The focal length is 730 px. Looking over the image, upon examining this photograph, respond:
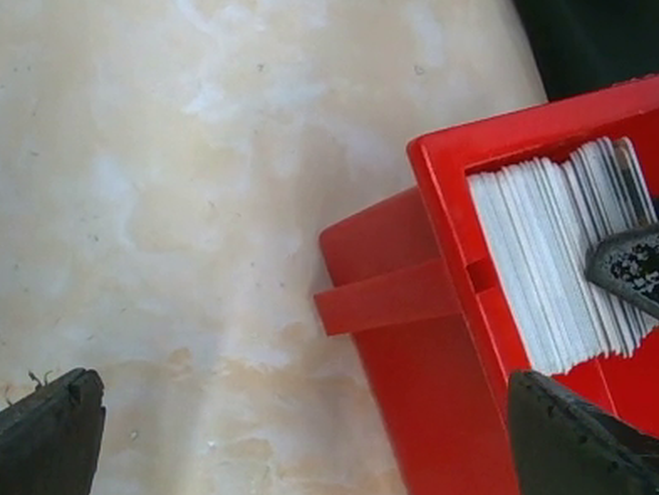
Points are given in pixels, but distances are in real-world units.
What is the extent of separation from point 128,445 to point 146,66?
0.114m

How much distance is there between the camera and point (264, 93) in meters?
0.242

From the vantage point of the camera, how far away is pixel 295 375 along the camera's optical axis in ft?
0.744

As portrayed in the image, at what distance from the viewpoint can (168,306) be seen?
212 millimetres

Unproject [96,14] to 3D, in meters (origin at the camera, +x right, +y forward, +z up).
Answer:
(-0.071, 0.221, 0.070)

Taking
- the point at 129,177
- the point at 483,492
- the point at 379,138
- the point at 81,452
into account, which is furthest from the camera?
the point at 379,138

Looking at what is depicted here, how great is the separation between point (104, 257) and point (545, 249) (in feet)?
0.397

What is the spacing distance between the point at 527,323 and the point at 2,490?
0.406ft

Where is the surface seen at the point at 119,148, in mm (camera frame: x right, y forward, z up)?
(-63, 216, 29)

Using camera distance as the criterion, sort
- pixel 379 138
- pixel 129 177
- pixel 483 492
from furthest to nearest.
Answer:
pixel 379 138 → pixel 129 177 → pixel 483 492

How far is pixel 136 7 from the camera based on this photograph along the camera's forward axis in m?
0.227

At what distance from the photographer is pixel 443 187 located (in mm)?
168

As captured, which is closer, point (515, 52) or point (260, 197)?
point (260, 197)

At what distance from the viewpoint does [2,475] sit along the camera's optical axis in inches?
3.76

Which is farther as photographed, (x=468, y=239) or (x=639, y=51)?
(x=639, y=51)

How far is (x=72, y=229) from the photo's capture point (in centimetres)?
20.4

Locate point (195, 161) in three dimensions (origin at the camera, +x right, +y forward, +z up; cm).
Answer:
(-4.2, 22.6, 2.6)

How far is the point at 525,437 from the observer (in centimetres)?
13.6

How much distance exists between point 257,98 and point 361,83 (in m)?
0.041

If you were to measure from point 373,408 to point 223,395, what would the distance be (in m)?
0.052

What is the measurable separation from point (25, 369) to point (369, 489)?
0.370 ft

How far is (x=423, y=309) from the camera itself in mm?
189

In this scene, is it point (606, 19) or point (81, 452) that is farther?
point (606, 19)
